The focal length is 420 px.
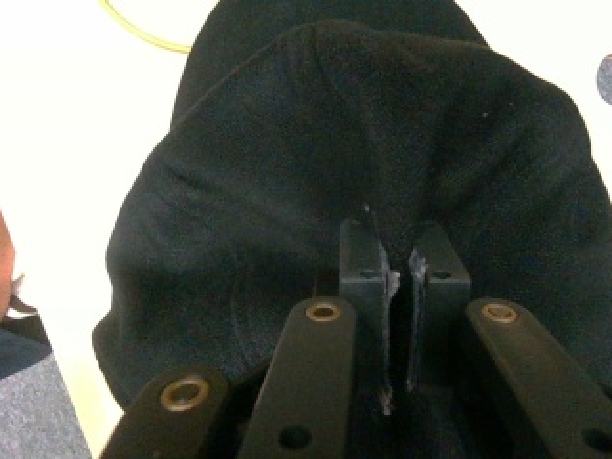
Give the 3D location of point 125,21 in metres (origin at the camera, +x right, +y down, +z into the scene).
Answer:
(-0.135, -0.157, 0.325)

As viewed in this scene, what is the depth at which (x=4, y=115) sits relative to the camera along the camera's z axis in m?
0.33

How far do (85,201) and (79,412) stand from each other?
0.16 m

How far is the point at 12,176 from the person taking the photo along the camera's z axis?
0.33m

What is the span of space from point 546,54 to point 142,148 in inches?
14.01

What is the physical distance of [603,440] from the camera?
0.05 m

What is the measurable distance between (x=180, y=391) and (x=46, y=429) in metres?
1.13

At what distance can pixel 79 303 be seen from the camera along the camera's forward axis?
33.8 cm

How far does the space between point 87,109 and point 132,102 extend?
0.110 feet

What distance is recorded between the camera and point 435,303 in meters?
0.08

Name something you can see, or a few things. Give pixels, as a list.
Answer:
- cap (362, 173)

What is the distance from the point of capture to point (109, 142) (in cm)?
33.3

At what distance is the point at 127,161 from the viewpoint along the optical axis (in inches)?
13.19

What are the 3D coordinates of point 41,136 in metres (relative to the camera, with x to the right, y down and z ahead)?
(-0.197, -0.069, 0.329)

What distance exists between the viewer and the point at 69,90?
32.8 centimetres
